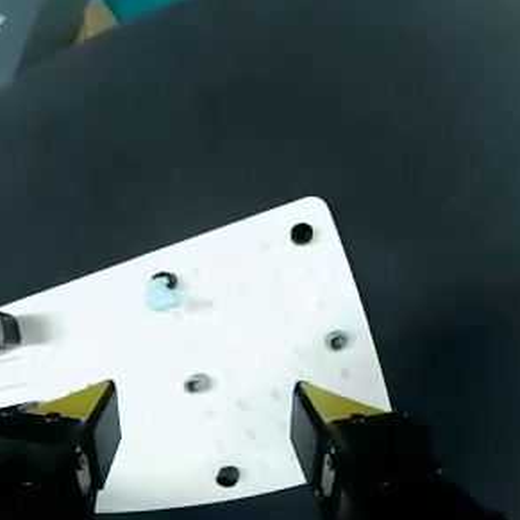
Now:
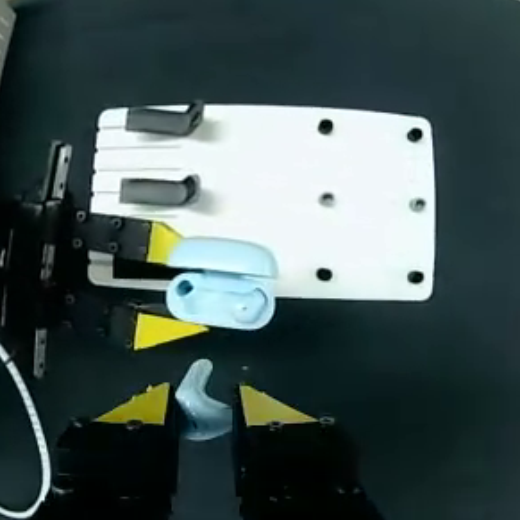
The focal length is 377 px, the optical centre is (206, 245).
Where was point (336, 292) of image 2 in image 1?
[252, 489]
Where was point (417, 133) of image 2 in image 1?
[304, 229]
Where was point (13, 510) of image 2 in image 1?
out of view
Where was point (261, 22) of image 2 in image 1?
[63, 153]
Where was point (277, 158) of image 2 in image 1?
[121, 343]
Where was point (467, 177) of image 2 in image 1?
[410, 252]
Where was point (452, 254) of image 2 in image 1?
[417, 374]
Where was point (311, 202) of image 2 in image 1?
[177, 393]
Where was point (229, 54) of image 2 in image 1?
[39, 215]
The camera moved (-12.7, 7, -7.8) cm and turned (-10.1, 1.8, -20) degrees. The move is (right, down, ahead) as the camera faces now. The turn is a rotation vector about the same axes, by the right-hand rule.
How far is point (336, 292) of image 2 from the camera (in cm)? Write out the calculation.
Same point in image 1: (252, 489)
Lens distortion: too large to triangulate
Depth by eye ≈ 29.0 cm
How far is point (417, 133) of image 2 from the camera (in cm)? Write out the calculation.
Same point in image 1: (304, 229)
Lens distortion: too large to triangulate
Depth by eye ≈ 27.1 cm
